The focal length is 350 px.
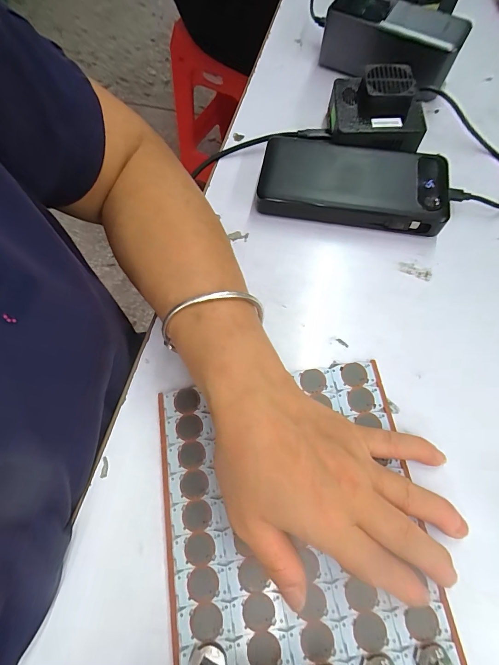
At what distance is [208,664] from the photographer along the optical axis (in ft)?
0.62

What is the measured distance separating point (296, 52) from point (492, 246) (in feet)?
1.11

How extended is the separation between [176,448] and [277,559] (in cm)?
9.1

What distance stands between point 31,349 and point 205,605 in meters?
0.17

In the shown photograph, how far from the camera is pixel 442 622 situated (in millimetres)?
197

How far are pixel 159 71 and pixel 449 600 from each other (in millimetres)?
1899

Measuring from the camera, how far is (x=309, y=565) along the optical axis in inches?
8.23

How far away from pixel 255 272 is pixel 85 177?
13.8cm

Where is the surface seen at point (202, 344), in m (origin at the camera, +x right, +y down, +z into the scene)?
(-0.027, 0.007, 0.204)

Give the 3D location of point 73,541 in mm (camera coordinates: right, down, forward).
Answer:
(-110, 131, 216)

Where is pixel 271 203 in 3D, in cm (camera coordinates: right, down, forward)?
(1.9, -11.0, 29.5)

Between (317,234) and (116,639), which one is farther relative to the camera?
(317,234)

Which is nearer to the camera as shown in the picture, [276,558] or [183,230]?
[276,558]

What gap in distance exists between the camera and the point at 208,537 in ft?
0.70

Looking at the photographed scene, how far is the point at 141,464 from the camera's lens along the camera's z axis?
23.1 centimetres

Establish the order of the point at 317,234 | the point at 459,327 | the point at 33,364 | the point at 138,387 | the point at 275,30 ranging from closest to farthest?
the point at 33,364, the point at 138,387, the point at 459,327, the point at 317,234, the point at 275,30

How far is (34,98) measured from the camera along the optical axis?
0.19 meters

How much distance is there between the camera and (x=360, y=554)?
0.18 metres

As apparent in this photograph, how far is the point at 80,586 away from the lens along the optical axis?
20.7cm

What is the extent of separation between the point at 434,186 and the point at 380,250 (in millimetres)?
69

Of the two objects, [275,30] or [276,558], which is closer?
[276,558]

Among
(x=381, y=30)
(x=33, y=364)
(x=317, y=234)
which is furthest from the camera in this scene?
(x=381, y=30)

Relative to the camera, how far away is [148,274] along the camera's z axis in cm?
22.1
